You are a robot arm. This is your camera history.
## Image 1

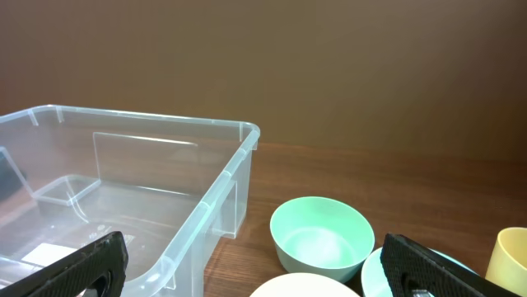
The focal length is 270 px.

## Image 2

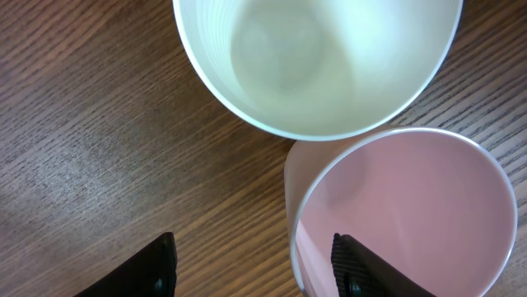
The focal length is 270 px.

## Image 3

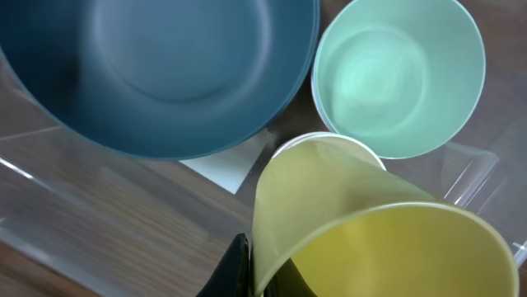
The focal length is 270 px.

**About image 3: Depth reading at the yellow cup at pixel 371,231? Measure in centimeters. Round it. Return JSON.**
{"result_cm": 12}

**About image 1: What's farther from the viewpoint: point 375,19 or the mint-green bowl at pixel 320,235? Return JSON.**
{"result": "point 375,19"}

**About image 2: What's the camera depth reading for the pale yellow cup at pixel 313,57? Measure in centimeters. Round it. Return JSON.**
{"result_cm": 15}

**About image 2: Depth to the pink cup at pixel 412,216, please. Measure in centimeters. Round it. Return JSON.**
{"result_cm": 13}

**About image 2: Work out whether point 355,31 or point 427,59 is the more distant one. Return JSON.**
{"result": "point 355,31"}

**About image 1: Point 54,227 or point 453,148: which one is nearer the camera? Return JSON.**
{"result": "point 54,227"}

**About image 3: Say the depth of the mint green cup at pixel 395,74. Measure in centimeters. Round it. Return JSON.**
{"result_cm": 23}

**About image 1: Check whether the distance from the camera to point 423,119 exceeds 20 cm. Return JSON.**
{"result": true}

